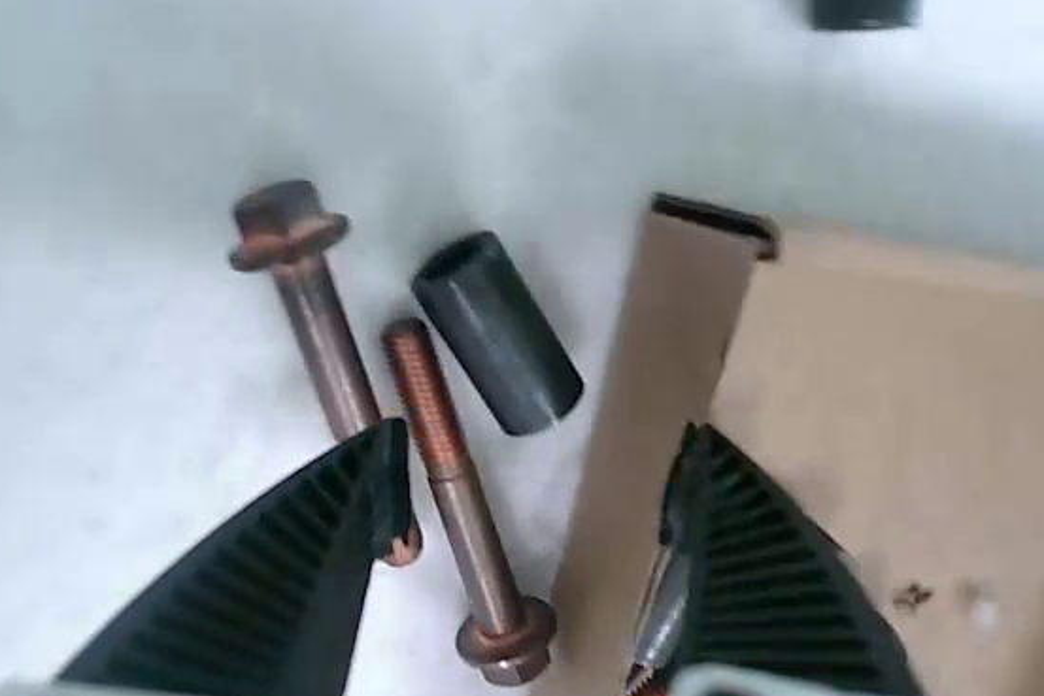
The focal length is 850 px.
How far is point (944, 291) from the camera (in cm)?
18.7
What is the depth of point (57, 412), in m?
0.145
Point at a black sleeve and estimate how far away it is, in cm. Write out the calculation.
Position in the image: (497, 334)
Opposite edges: (443, 246), (551, 425)
Size in pixels = sqrt((551 - 443)^2 + (425 - 246)^2) = 209 px
True size: about 3.7 cm
Depth = focal length * true size / size in pixels = 850 * 3.7 / 209 = 15.0 cm
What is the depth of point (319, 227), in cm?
13.3
